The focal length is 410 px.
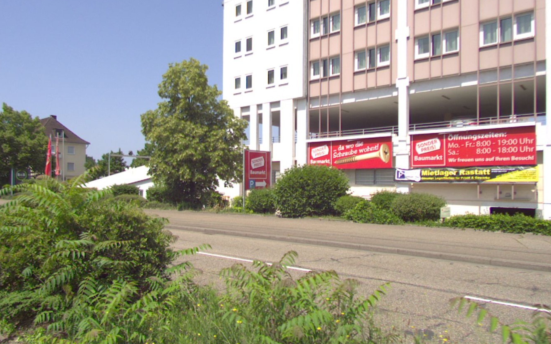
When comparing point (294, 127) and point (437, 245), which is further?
point (294, 127)

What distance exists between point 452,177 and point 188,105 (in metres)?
15.5

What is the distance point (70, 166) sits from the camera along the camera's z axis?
229 feet

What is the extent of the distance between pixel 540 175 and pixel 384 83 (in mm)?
9569

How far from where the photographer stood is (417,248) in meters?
10.4

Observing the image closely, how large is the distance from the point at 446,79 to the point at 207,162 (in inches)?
563

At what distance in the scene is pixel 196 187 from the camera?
25138 mm

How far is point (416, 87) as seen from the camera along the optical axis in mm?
25289

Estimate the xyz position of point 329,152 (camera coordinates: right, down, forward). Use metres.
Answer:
(3.54, -1.28, 28.13)

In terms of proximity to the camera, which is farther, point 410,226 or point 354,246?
point 410,226

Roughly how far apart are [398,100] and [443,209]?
14456 millimetres

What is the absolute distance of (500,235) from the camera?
12664mm

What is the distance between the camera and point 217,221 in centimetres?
1696

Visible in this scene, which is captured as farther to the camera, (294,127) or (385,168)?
(294,127)

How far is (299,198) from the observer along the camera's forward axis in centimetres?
1834

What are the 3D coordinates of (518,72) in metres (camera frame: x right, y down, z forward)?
(12.21, -4.89, 22.19)

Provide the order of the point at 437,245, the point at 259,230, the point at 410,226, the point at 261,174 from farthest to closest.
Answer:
1. the point at 261,174
2. the point at 410,226
3. the point at 259,230
4. the point at 437,245

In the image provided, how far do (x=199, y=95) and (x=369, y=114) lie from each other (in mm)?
15548

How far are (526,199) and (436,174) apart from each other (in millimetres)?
4271

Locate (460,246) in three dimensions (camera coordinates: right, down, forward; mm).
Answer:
(4578, 1807, 10748)

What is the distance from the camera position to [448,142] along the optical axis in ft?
77.5

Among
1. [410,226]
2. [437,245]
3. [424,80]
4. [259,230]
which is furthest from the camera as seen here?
[424,80]

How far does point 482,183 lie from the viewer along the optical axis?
76.2ft
